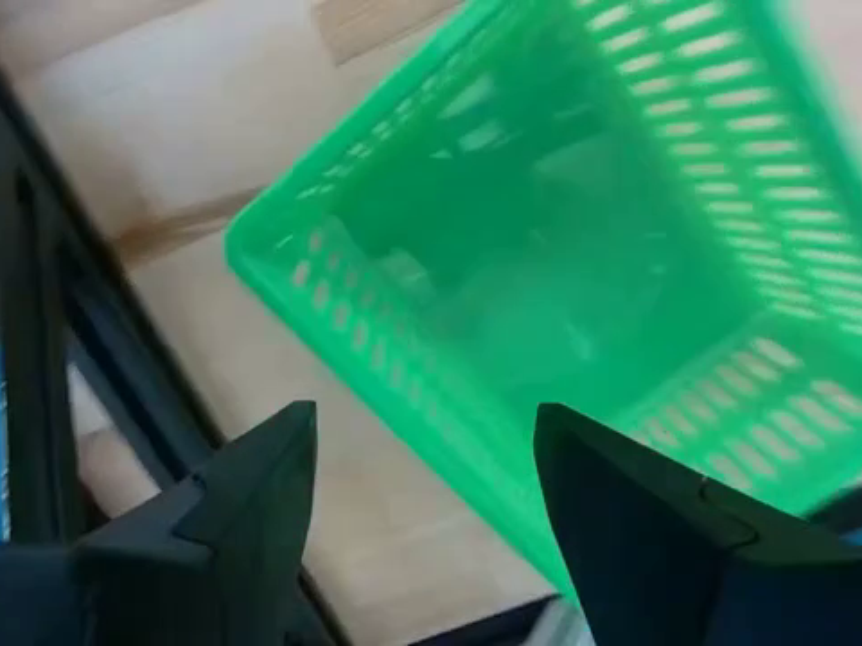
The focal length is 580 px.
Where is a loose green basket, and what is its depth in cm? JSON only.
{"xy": [613, 270], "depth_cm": 18.4}
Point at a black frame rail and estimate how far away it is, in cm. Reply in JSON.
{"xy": [38, 305], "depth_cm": 13.3}
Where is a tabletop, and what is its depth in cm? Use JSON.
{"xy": [254, 108], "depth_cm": 16.3}
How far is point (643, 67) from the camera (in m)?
0.154
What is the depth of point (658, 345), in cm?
19.4
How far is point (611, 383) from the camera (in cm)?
19.9
